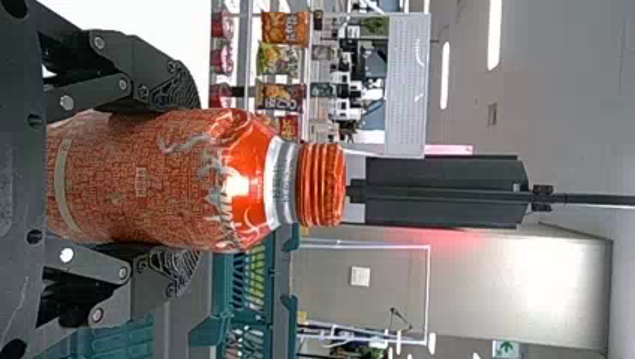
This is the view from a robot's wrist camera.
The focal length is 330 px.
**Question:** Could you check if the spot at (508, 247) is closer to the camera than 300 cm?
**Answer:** yes

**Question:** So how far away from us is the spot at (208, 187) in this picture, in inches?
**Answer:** 4.8

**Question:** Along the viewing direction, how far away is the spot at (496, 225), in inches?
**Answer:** 58.9

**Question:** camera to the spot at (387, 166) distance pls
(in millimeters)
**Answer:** 1527

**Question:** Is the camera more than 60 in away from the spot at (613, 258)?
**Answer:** yes

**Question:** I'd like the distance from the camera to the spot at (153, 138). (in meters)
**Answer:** 0.133

